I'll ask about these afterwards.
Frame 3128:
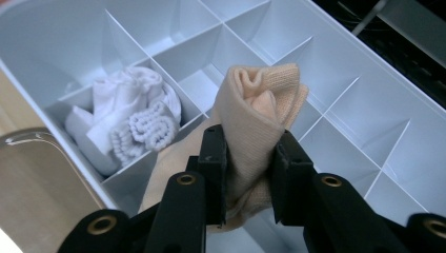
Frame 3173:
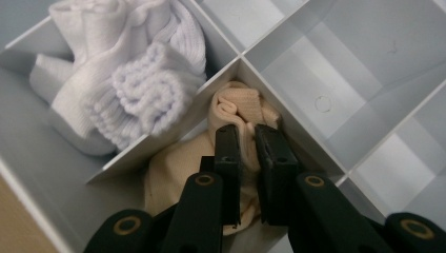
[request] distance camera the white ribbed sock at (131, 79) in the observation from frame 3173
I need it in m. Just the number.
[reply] 0.080
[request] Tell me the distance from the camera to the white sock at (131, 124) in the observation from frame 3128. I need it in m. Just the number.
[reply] 0.142
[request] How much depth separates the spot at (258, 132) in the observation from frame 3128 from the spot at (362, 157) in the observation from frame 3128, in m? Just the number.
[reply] 0.104
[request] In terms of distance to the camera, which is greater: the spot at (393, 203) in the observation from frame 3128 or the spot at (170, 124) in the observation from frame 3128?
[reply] spot at (393, 203) in the observation from frame 3128
